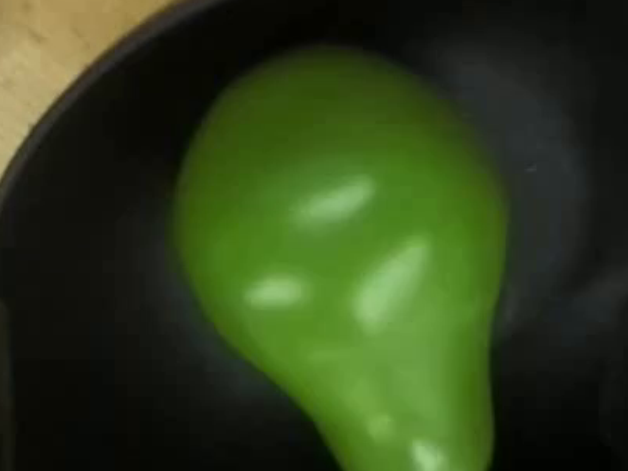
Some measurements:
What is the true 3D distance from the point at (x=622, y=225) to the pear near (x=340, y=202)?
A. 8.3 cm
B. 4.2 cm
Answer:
A
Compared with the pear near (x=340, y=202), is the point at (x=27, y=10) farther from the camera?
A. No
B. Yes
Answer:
B
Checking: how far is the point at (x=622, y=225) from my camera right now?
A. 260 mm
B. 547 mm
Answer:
A
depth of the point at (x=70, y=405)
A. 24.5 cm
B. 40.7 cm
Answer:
A
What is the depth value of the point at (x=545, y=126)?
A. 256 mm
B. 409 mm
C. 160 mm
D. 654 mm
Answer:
A
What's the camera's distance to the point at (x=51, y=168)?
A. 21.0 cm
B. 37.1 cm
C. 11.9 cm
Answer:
A
